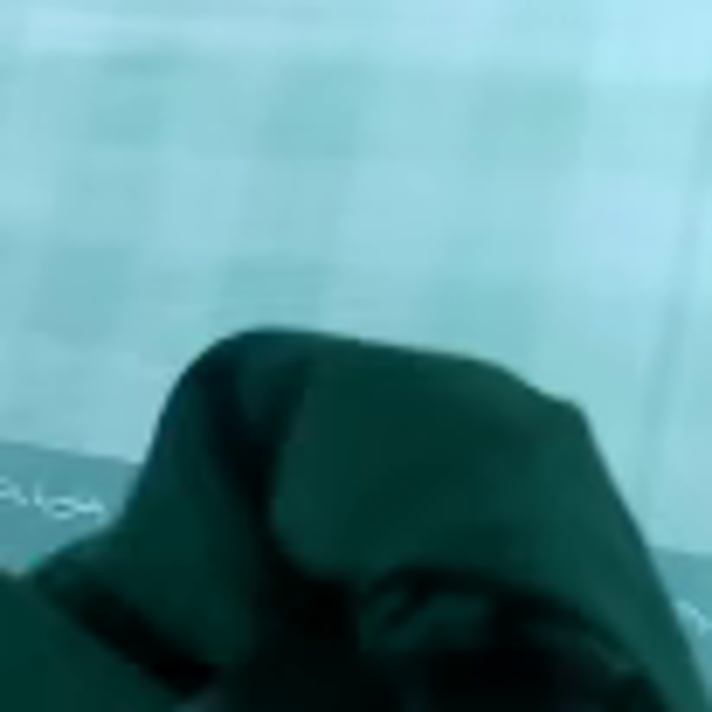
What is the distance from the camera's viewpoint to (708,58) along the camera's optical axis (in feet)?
1.675

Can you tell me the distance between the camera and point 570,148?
1.702 feet

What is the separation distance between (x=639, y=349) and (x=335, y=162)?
130mm

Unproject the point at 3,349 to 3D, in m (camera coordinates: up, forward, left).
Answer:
(0.003, 0.578, 0.128)

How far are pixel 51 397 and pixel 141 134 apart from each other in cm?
10.3

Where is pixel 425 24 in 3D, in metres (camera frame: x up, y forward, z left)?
(0.117, 0.553, -0.024)

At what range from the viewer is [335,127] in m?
0.554

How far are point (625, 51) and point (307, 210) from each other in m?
0.120

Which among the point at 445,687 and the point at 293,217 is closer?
the point at 445,687

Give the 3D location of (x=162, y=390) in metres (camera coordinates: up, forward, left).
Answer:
(-0.012, 0.548, 0.067)

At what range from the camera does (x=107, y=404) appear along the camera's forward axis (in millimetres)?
555

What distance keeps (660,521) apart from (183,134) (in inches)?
8.94

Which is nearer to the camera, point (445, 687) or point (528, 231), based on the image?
point (445, 687)

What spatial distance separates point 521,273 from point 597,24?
0.091 meters

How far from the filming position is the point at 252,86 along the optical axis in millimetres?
572

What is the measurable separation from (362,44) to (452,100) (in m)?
0.043

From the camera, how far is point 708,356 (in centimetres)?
48.1

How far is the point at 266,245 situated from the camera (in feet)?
1.804

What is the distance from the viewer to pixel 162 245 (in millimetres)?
566

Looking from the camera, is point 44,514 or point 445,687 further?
point 44,514

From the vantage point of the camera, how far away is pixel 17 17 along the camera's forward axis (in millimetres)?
622
